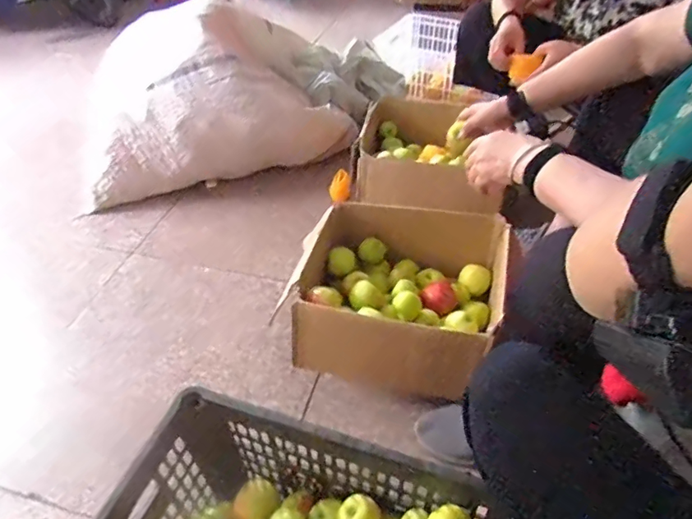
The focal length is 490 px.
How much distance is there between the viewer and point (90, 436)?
950mm

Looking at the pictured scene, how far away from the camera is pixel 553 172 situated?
58.3 centimetres

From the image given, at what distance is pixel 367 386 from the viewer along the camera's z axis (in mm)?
944

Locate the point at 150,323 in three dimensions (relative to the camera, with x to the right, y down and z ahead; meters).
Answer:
(-0.416, 0.136, 1.053)

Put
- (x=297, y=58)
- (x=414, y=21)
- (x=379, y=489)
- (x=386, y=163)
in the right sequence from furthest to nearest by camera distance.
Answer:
(x=414, y=21)
(x=297, y=58)
(x=386, y=163)
(x=379, y=489)

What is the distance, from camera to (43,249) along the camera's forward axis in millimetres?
1380

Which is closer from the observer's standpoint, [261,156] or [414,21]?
[261,156]

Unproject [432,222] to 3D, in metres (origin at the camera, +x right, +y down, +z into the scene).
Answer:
(0.199, -0.086, 1.131)

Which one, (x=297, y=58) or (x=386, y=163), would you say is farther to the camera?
(x=297, y=58)

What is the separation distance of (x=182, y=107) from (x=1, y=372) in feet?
2.644

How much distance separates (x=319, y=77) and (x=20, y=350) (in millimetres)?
1208

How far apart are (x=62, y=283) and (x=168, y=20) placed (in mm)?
833

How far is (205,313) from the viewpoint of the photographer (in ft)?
3.375

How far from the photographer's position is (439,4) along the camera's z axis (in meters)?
2.438

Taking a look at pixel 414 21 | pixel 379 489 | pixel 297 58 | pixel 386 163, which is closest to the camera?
pixel 379 489

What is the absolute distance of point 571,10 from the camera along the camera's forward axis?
1336 millimetres

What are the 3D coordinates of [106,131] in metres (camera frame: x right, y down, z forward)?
(-0.693, -0.370, 1.428)

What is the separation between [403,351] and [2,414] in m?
0.817

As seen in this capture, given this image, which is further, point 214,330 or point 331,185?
point 331,185

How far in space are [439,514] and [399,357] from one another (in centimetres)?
32.5

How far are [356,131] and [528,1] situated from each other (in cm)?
63.7

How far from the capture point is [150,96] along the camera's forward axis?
141.9 centimetres

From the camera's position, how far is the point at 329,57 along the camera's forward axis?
5.636ft
